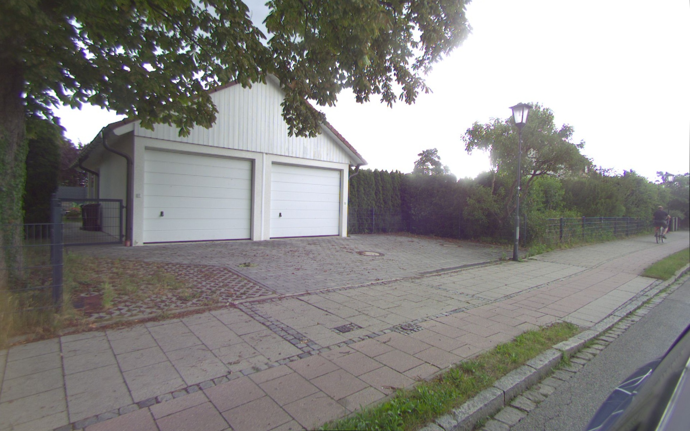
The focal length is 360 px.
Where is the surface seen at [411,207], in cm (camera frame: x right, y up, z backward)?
(330, 19, -1657)

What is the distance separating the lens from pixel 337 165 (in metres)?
12.2

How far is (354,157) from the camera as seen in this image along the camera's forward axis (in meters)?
12.7

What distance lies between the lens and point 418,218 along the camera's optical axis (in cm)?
1600

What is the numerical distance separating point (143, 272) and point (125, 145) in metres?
4.60

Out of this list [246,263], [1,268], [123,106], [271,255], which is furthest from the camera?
[271,255]

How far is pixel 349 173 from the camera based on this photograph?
14.5m

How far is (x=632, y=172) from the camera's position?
19.6 meters

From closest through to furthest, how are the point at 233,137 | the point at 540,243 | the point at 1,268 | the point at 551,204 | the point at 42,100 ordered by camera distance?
the point at 1,268 → the point at 42,100 → the point at 233,137 → the point at 540,243 → the point at 551,204

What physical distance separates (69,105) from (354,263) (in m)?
5.64

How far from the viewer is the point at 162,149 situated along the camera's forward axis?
8.80 m

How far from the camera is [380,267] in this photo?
7.67 meters

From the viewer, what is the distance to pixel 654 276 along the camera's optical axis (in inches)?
322

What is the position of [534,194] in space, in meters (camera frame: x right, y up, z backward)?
(7.73, 0.65, -14.18)

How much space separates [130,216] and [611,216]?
21470mm

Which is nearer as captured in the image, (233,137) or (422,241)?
(233,137)

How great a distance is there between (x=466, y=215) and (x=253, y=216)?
25.9ft

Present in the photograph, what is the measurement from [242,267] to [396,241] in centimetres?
669

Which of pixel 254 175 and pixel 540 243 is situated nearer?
pixel 254 175

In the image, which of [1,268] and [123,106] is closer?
[1,268]

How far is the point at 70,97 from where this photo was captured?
16.9 feet

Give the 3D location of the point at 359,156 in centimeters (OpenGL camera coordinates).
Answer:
(66, 184, -1243)

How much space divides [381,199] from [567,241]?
282 inches
